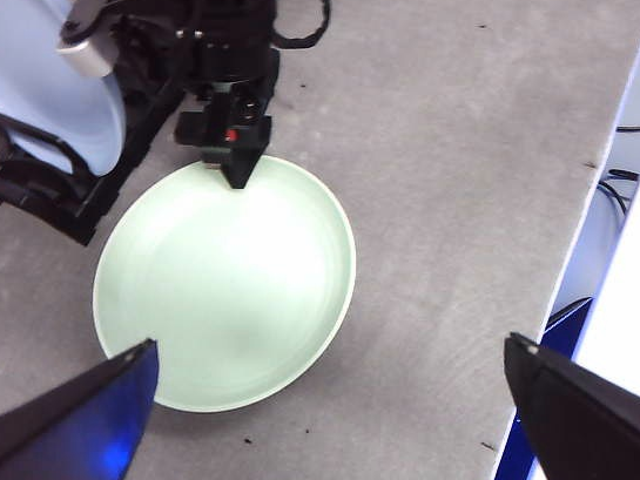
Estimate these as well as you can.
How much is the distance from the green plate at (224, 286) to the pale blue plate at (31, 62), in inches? Approx. 9.4 inches
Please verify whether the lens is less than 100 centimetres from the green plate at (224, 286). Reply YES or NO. YES
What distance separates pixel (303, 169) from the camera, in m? Approx. 0.446 metres
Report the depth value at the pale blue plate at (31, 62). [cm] Approx. 43.5 centimetres
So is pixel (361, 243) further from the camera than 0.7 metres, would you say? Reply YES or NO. NO
